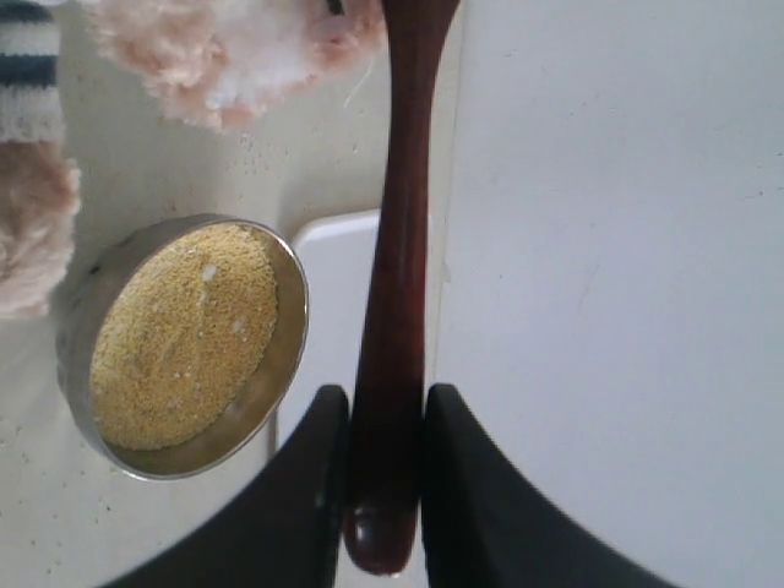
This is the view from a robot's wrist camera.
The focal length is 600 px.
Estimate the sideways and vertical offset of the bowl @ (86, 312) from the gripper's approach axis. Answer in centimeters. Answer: left by 12.8 and down by 3.7
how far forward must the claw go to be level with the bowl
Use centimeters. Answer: 13.7
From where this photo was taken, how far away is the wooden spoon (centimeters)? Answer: 10.5
